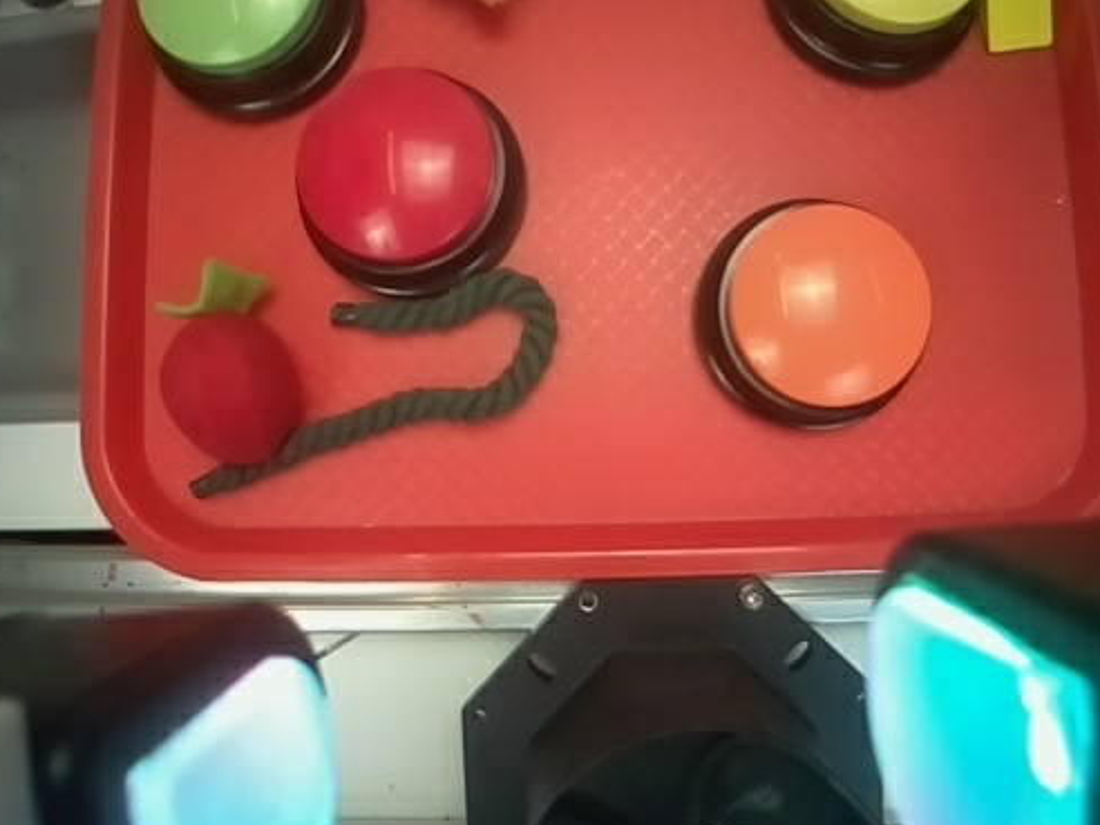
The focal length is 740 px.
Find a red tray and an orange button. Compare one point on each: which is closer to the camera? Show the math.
Red tray: pixel (633, 61), depth ≈ 28.9 cm
Orange button: pixel (828, 285), depth ≈ 25.3 cm
Compare the depths: 25.3 < 28.9
Closer: orange button
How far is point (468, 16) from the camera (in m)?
0.289
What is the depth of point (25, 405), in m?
0.280
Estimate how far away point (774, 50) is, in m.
0.290
